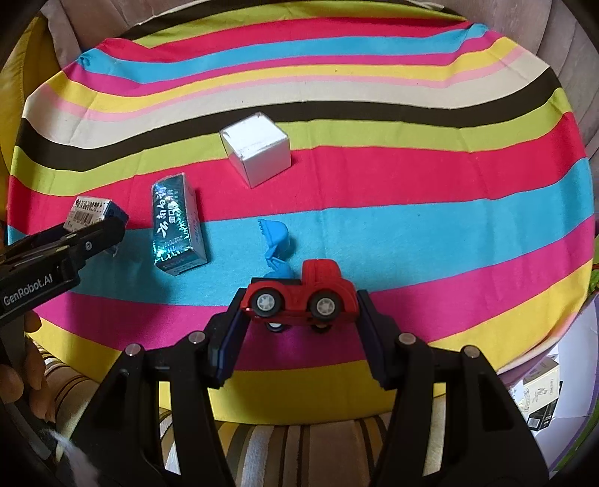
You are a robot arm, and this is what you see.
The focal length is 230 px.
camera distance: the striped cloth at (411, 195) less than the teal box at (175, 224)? No
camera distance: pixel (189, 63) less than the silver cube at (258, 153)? No
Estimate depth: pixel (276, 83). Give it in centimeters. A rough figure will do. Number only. 26
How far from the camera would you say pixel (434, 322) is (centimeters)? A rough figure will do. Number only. 13
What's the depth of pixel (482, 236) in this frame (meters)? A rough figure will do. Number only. 0.16
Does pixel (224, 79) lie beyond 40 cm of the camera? No
